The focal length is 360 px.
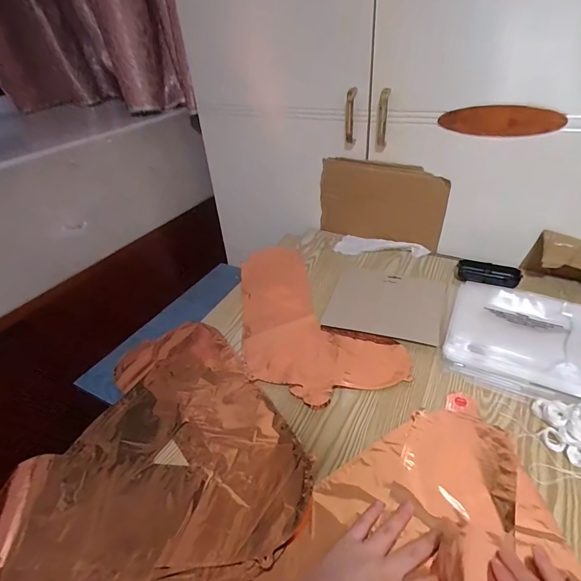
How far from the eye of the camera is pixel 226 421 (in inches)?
19.67

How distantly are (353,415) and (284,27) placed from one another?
3.720ft

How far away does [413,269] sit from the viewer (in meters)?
0.77

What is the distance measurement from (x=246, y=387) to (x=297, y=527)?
0.20 meters

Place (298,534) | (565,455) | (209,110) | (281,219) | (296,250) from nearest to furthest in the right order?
(298,534) → (565,455) → (296,250) → (209,110) → (281,219)

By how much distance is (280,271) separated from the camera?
79.7 cm

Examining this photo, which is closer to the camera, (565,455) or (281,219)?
(565,455)

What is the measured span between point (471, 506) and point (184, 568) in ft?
1.00

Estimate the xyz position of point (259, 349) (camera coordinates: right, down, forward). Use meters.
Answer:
(-0.052, 0.099, 0.610)

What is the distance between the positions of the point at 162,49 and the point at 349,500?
1.32 metres

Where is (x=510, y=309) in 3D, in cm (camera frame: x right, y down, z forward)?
(38.5, 3.3, 63.7)

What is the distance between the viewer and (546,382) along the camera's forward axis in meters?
0.51

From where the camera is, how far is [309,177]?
133.9 cm

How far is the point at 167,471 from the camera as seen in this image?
1.464 feet

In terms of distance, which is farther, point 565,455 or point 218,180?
point 218,180

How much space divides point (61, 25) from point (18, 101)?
369mm

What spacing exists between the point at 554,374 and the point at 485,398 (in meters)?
0.11

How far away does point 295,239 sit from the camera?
0.90 m

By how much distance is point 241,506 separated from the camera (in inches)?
16.07

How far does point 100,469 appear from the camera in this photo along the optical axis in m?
0.45

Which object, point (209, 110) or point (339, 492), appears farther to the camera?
point (209, 110)

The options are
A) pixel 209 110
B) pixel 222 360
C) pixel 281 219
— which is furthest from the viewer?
pixel 281 219

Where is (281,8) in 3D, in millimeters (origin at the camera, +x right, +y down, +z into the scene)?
(-28, -827, 1068)
